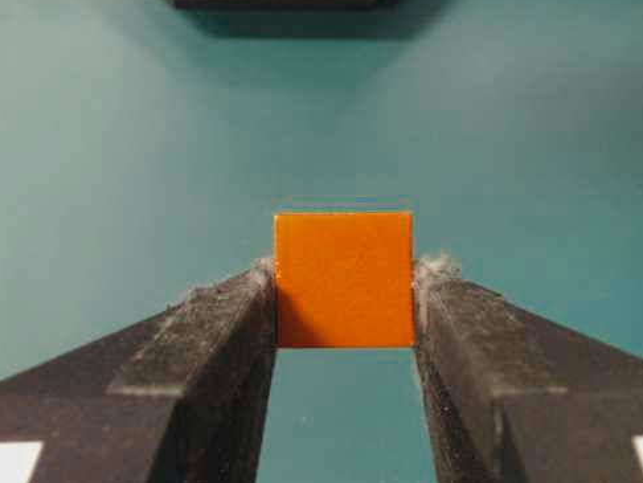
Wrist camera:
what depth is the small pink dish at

I don't see a small pink dish.

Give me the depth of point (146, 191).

320 mm

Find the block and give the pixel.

(345, 281)

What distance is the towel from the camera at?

This photo doesn't show any towel.

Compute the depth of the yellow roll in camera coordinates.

I can't find the yellow roll in this picture.

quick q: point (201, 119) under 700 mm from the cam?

yes

